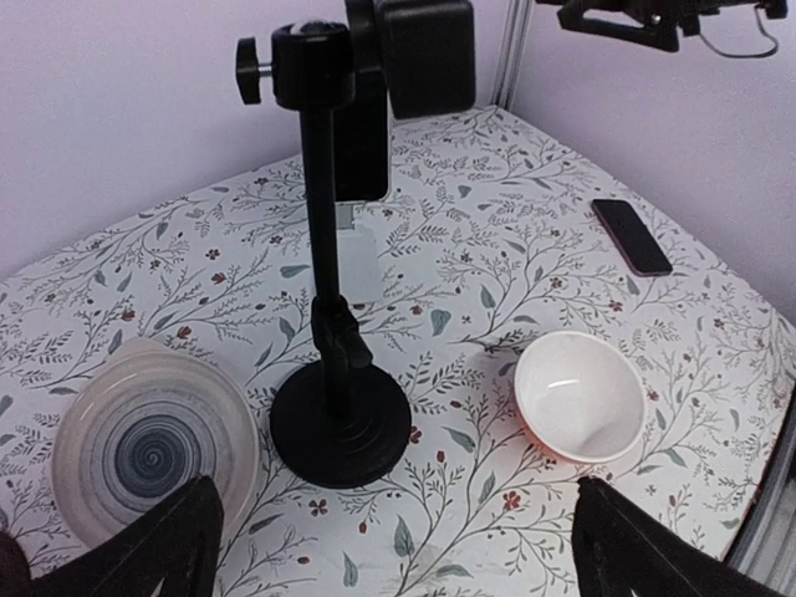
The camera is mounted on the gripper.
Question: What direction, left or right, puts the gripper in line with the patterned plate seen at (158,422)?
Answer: From what I can see, left.

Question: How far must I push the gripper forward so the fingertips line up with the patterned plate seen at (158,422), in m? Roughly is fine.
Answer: The patterned plate seen at (158,422) is 0.16 m ahead.

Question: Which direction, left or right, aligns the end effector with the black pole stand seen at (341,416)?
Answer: Confirmed: left.

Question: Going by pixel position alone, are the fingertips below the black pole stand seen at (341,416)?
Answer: Yes.

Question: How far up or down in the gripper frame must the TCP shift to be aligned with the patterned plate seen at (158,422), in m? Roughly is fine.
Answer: In the gripper's own frame, the vertical correction needed to align with the patterned plate seen at (158,422) is 0.14 m down.

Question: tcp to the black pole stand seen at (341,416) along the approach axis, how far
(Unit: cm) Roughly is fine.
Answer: 17 cm more.

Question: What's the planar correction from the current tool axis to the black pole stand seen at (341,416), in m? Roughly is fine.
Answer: Aligning the claw with the black pole stand seen at (341,416) in gripper coordinates takes 0.04 m left and 0.13 m down.

